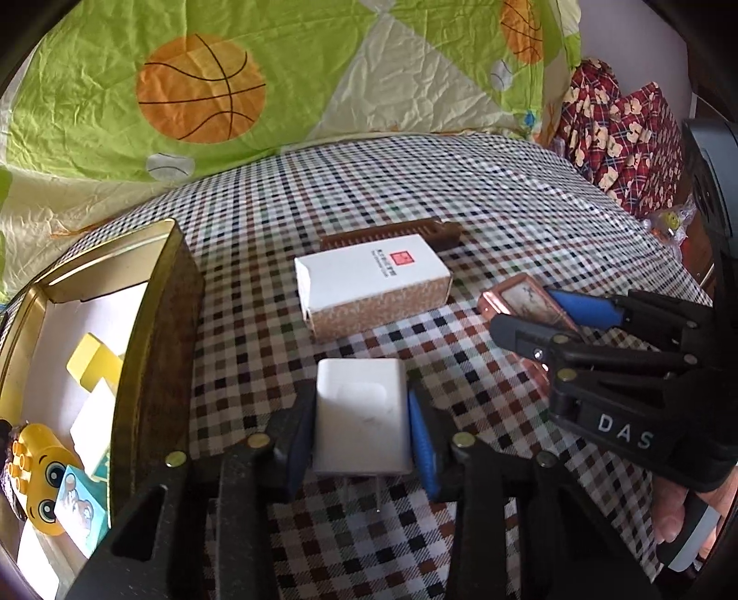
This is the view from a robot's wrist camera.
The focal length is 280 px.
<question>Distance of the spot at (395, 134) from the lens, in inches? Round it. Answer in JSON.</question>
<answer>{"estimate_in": 14}</answer>
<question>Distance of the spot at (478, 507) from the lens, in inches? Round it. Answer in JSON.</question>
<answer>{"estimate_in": 2}</answer>
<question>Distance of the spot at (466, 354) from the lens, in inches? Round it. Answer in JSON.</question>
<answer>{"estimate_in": 5}</answer>
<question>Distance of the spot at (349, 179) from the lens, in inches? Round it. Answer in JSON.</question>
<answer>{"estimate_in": 11}</answer>
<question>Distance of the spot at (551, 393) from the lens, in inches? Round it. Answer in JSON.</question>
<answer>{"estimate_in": 3}</answer>
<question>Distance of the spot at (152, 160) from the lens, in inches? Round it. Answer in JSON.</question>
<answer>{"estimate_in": 10}</answer>
